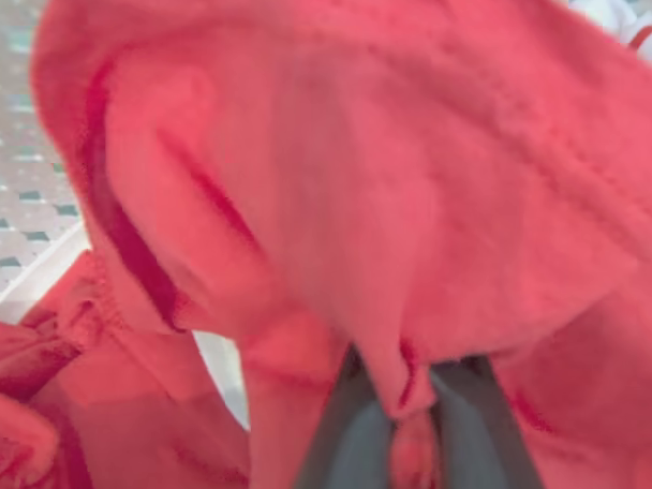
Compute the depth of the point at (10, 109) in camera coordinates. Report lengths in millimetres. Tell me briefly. Approximately 155 millimetres.
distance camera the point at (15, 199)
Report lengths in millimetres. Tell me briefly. Looks like 185 millimetres.
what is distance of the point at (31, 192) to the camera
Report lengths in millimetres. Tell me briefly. Depth: 187 millimetres.
